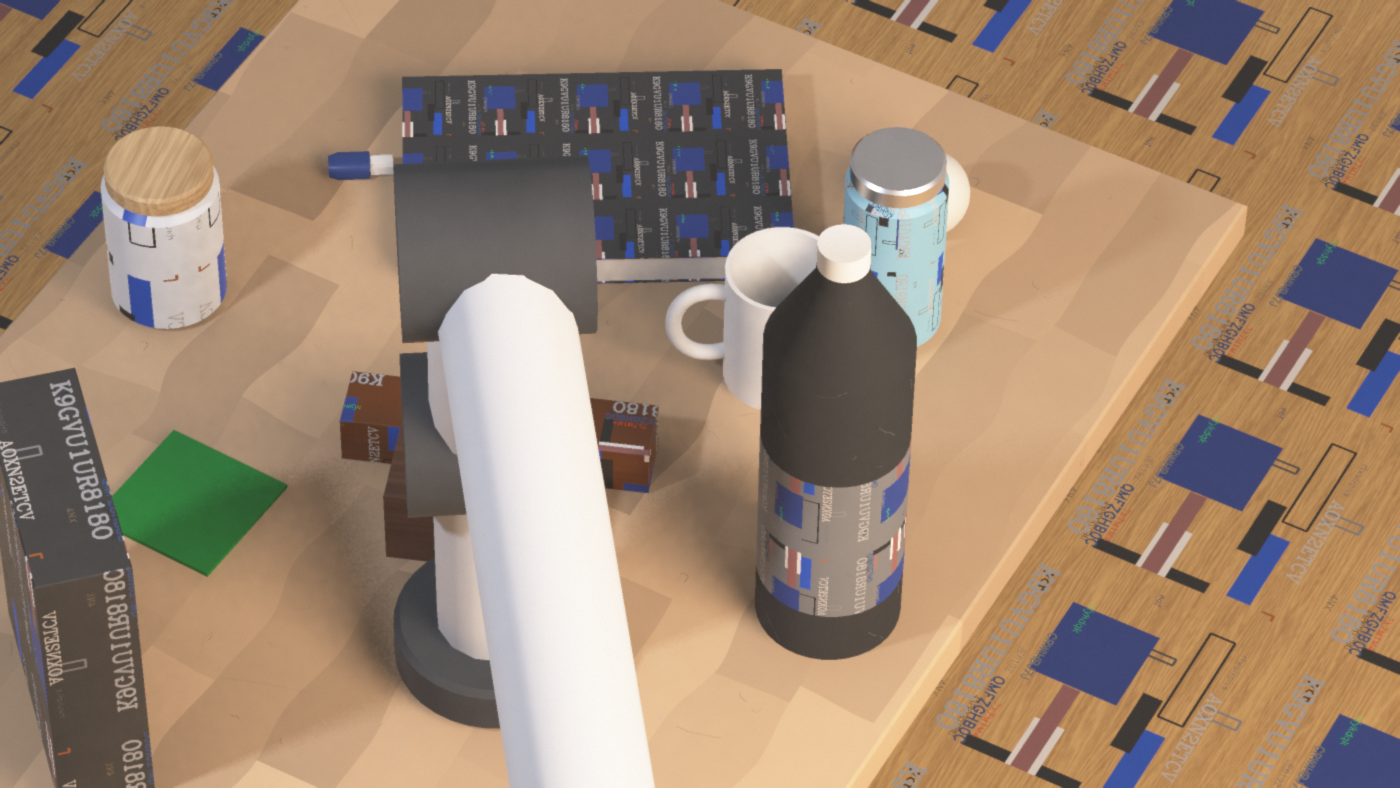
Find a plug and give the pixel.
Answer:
(358, 165)

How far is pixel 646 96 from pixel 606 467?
0.322m

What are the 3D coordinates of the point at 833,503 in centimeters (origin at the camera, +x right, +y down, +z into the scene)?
(7.7, 6.3, 307.8)

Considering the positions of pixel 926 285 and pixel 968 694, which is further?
pixel 968 694

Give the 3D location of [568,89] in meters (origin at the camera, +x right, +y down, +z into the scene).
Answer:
(-0.086, -0.198, 3.476)

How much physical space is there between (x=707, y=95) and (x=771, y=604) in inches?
17.37

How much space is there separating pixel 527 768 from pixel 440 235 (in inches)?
11.28

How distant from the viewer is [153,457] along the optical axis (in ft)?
10.765

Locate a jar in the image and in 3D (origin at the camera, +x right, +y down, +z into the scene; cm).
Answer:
(163, 228), at (-33.0, -10.2, 328.4)

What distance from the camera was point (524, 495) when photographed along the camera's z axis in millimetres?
2715

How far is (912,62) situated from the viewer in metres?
4.738

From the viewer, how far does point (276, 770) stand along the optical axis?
3121 mm

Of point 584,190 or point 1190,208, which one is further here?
point 1190,208

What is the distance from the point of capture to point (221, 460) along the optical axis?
3.280 meters

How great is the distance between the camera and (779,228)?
329.7cm

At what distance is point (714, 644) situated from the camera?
3.190 m

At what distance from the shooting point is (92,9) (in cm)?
477.1

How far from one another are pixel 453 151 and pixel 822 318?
506 mm

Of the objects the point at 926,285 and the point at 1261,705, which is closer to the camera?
the point at 926,285
